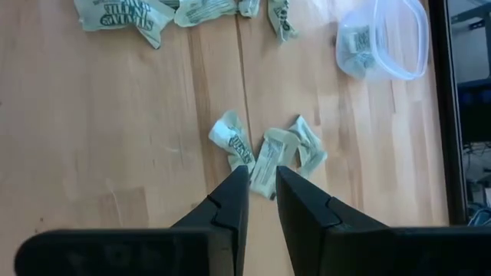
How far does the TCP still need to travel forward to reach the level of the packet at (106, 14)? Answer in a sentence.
Measured along the approach axis, the fingertips are short of the packet at (106, 14) by 2.7 in.

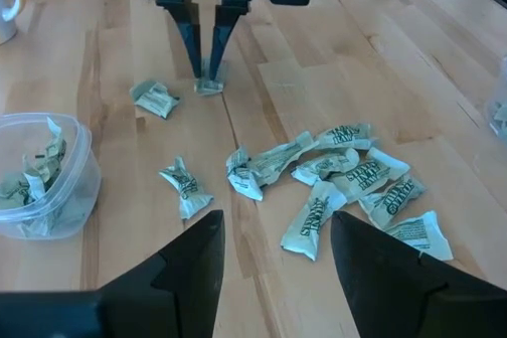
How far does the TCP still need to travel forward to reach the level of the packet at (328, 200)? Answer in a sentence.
Measured along the approach axis, the fingertips are short of the packet at (328, 200) by 4.7 in.

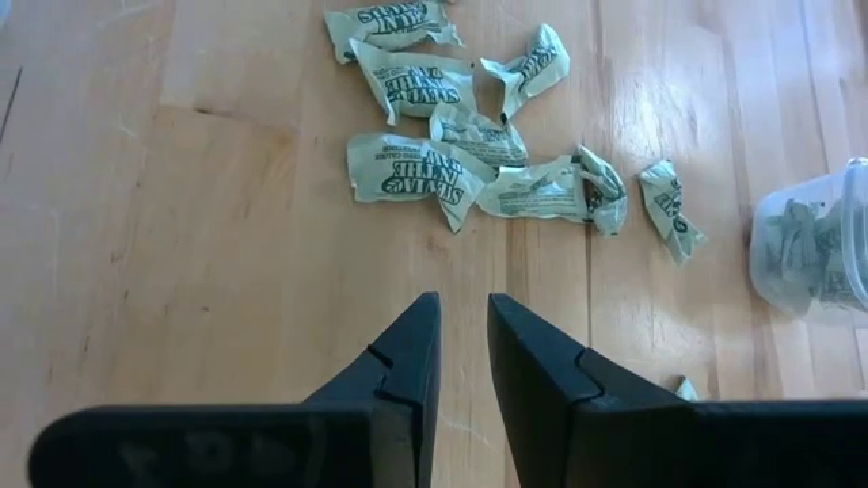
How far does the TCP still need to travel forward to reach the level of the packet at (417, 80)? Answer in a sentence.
Measured along the approach axis, the fingertips are short of the packet at (417, 80) by 3.4 in.

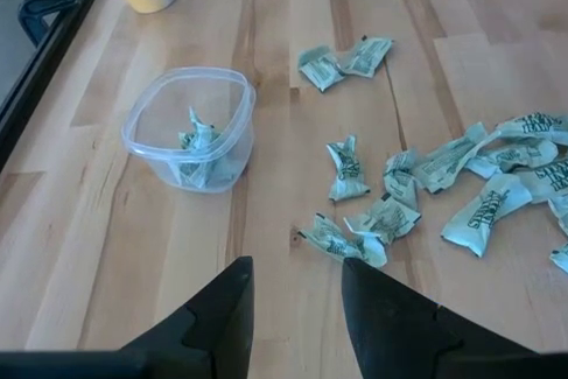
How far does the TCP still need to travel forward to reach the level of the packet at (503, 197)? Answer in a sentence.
Measured along the approach axis, the fingertips are short of the packet at (503, 197) by 4.9 in.

